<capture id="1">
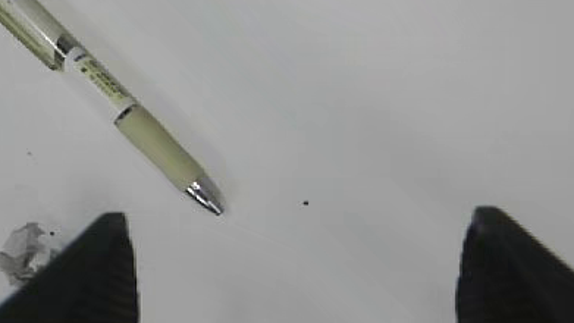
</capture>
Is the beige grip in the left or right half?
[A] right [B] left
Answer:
B
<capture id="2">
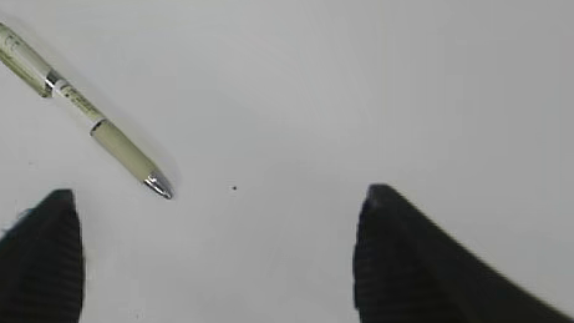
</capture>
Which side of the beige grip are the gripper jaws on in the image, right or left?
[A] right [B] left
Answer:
A
